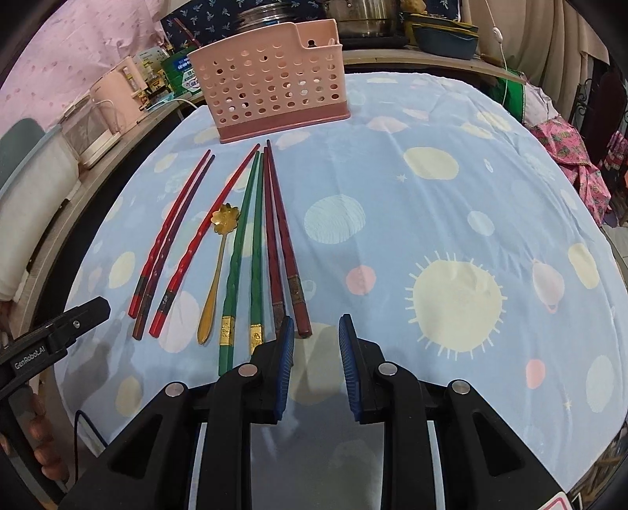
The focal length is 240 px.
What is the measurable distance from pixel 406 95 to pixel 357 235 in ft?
1.01

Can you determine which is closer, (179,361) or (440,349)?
(440,349)

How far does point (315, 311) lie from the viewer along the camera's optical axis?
0.14 metres

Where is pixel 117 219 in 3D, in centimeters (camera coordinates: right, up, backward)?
(-29.0, 6.5, -26.4)

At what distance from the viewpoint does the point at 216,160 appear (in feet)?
0.89

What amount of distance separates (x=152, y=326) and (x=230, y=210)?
117 mm

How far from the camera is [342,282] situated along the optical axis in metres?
0.15

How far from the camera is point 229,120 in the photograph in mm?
268

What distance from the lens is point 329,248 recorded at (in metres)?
0.17

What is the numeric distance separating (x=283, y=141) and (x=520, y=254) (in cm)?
26.4

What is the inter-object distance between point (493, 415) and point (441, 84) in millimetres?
547

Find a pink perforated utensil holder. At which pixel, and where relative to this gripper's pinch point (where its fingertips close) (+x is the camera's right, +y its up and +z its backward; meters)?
(274, 82), offset (-0.050, 0.254, -0.100)

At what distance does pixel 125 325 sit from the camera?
163 mm

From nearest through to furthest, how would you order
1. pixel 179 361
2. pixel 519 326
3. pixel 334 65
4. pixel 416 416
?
pixel 416 416 < pixel 519 326 < pixel 179 361 < pixel 334 65

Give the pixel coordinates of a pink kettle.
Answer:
(117,90)

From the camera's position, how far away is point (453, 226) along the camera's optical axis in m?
0.15

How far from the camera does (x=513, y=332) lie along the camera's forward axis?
108mm

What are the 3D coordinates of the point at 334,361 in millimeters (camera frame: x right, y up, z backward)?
(10, -53, -126)

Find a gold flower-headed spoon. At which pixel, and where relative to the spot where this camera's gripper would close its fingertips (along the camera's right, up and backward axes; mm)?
[223,219], offset (-79, 74, -65)

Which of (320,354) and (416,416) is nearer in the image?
(416,416)
